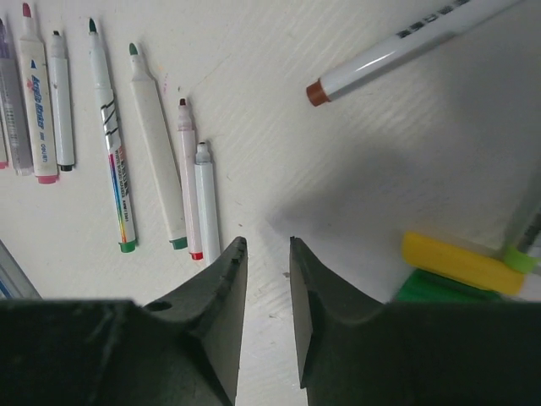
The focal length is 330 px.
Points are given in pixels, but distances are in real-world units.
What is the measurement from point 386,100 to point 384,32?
24 millimetres

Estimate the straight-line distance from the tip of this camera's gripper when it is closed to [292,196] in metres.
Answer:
0.025

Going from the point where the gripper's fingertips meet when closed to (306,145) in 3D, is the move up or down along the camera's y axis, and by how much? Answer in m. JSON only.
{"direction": "up", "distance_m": 0.044}

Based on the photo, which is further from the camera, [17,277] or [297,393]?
[17,277]

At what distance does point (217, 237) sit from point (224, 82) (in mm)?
80

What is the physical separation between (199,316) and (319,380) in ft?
0.095

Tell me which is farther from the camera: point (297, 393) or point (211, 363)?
point (297, 393)

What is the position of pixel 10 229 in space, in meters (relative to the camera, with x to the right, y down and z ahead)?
(-0.232, 0.022, 0.289)

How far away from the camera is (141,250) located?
215 millimetres

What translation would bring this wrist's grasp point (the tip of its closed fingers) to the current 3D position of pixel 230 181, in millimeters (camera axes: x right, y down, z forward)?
(-20, -30, 20)

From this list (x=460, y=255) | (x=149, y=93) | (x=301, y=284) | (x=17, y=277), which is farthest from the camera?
(x=17, y=277)

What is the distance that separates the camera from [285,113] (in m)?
0.146

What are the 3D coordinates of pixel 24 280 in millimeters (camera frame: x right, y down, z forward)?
(-234, 71, 309)

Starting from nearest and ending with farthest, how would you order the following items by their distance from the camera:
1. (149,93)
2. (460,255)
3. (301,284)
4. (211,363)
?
(211,363), (301,284), (460,255), (149,93)

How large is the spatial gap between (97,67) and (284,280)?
155mm

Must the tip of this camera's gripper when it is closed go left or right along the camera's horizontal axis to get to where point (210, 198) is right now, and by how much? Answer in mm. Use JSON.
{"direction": "left", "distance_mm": 31}

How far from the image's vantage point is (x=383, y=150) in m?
0.132

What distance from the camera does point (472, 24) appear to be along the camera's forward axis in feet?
0.354

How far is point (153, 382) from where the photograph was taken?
1.68 inches

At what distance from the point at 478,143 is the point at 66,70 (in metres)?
0.225

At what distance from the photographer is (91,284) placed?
254 millimetres

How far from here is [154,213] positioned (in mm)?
201

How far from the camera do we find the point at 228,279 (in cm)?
9.5

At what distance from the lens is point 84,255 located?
248 millimetres

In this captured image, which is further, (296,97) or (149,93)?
(149,93)

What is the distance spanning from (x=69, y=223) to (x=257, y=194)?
166 millimetres

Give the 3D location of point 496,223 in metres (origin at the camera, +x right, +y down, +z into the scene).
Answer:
(0.083, 0.007, 0.121)
